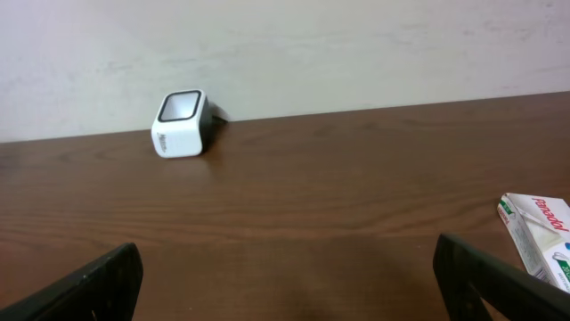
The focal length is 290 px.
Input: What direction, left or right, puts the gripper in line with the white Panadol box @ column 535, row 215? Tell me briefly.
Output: Right, no doubt.
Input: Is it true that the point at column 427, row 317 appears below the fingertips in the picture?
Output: Yes.
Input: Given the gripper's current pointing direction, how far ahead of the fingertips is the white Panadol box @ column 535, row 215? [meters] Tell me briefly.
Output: Roughly 0.149 m ahead of the tips.
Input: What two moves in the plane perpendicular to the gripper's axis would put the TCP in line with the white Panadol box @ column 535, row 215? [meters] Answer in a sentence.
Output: The gripper should go 0.233 m to the right and 0.086 m down.
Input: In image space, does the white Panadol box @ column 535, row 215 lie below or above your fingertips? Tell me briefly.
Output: In the frame, the white Panadol box @ column 535, row 215 is above the fingertips.
